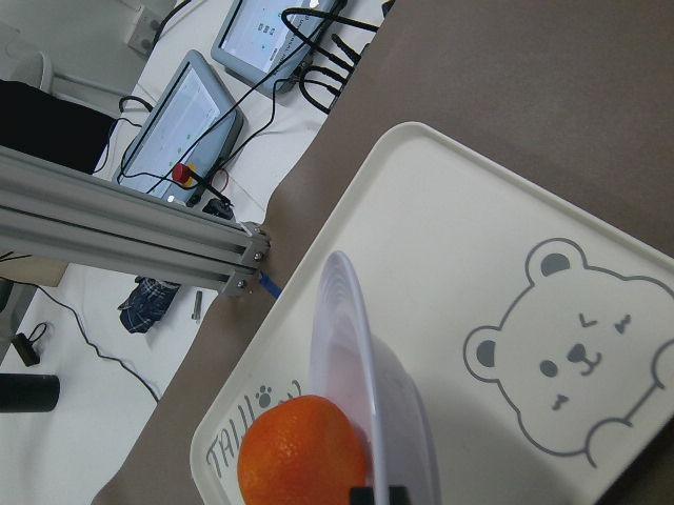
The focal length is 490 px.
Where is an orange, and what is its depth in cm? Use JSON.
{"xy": [300, 455], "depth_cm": 18.1}
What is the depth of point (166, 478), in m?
0.495
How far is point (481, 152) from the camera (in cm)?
35.0
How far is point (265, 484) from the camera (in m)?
0.178
